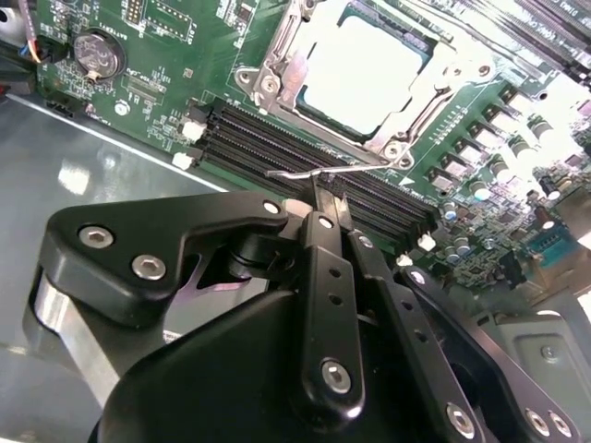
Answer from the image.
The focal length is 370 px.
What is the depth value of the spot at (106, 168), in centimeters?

18.7 centimetres

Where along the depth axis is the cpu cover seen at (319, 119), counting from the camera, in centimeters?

18.1 centimetres

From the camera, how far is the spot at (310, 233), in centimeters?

11.1 centimetres

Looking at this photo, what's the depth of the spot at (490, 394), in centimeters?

8.7 centimetres

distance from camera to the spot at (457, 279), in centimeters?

25.7 centimetres

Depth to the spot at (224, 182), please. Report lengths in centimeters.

21.7 centimetres

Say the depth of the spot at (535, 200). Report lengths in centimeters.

20.5 centimetres

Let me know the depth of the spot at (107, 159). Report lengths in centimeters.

19.1 centimetres

